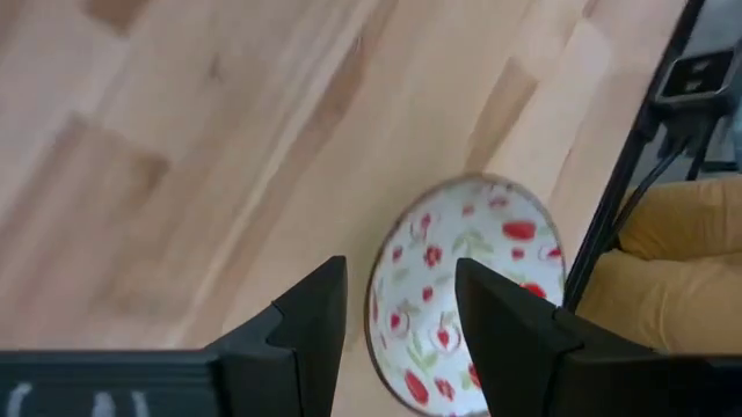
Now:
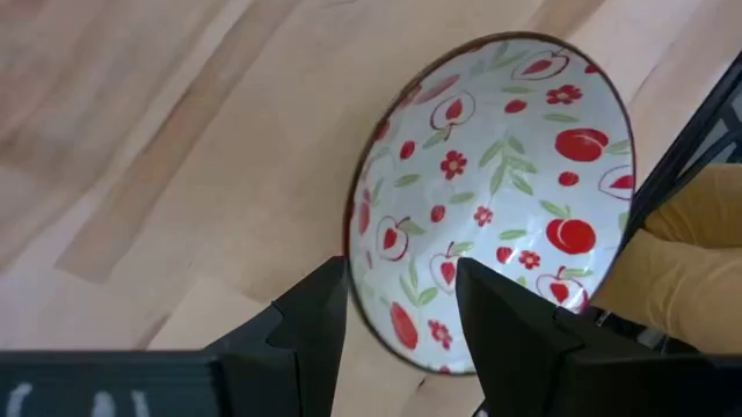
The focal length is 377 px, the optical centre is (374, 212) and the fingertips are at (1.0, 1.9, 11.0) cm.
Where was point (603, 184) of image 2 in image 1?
[541, 255]
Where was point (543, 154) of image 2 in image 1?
[495, 238]
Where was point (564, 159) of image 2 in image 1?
[511, 240]
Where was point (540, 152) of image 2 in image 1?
[493, 237]
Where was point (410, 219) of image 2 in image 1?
[408, 302]
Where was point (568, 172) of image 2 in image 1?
[516, 249]
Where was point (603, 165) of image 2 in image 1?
[538, 242]
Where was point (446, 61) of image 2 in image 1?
[417, 203]
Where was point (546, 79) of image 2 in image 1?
[484, 195]
